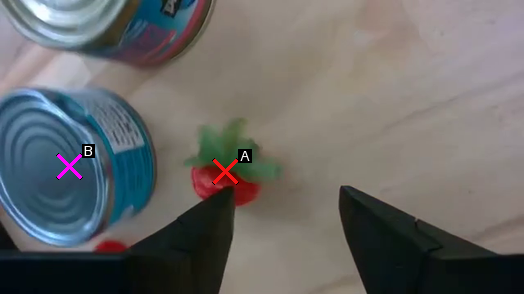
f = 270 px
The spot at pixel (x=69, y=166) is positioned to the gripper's left.
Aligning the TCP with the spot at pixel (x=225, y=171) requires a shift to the left.
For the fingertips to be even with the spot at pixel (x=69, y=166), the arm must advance 2.0 centimetres.
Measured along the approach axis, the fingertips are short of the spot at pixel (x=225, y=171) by 2.3 centimetres.
